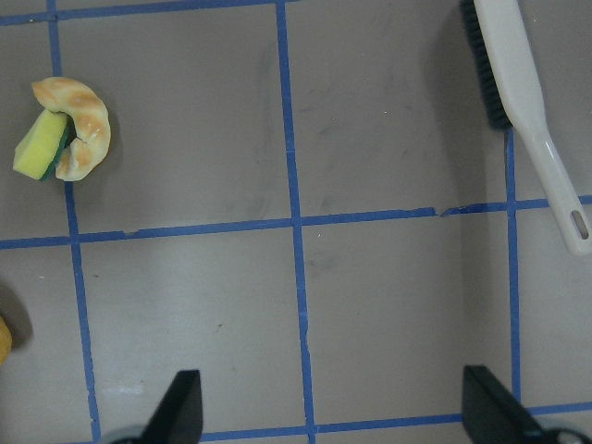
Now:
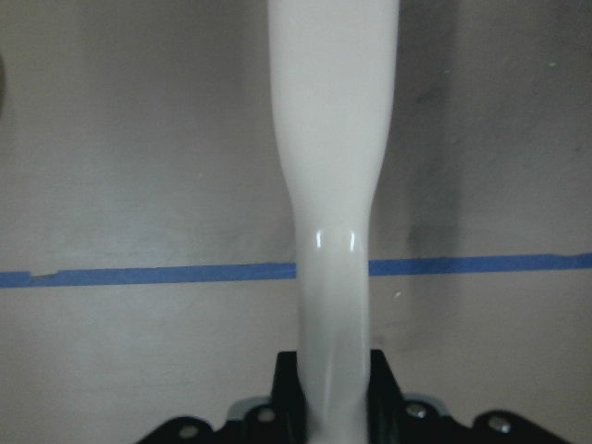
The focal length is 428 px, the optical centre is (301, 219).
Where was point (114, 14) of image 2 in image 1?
[172, 100]
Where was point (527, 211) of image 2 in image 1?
[383, 186]
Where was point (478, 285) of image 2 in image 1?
[363, 228]
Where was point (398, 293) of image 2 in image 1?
[320, 235]
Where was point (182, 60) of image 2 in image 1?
[204, 120]
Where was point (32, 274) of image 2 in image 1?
[124, 232]
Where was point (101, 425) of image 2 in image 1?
[158, 323]
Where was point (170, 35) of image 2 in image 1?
[198, 109]
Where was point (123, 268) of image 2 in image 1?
[173, 227]
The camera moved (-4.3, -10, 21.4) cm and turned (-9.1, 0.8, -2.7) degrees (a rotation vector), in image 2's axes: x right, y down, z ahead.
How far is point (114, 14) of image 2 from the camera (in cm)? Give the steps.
Match in image 1: (172, 100)
Lens distortion: small
With the camera's turn undone = (172, 100) rotated by (9.1, -0.8, 2.7) degrees = (165, 15)
Parallax in x = 165 - 114 = 51 px
Pixels from centre = 165 - 301 = -136 px
Depth = (focal length * move right - pixels from centre * move ahead) / parallax = (428 * (-4.3) - (-136) * 21.4) / 51 = (-1840.4 - (-2910.4)) / 51 = 1070 / 51 = 21.0 cm
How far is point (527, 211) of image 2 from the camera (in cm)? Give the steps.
Match in image 1: (383, 186)
Lens distortion: small
With the camera's turn undone = (383, 186) rotated by (9.1, -0.8, 2.7) degrees = (382, 120)
Parallax in x = 382 - 527 = -145 px
Pixels from centre = 382 - 301 = 81 px
Depth = (focal length * move right - pixels from centre * move ahead) / parallax = (428 * (-4.3) - 81 * 21.4) / (-145) = (-1840.4 - 1733.4) / (-145) = -3573.8 / (-145) = 24.6 cm
